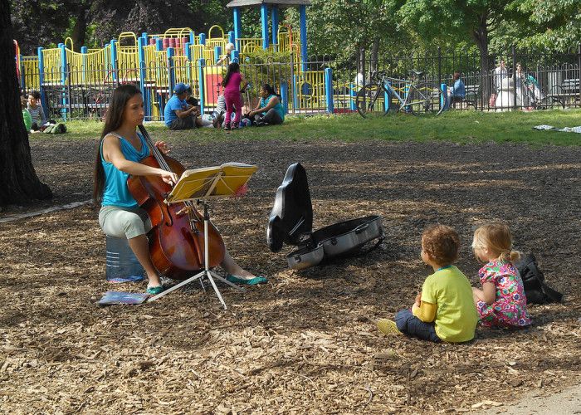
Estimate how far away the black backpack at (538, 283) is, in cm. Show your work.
Opposite edges: (531, 252), (546, 304)
Actual size ≈ 32.9 cm
Size in the image = sqrt((546 - 531)^2 + (304 - 252)^2) = 54 px
Focal length ≈ 900 px
Distance = focal length * actual size / size in the image = 900 * 32.9 / 54 = 548.3 cm
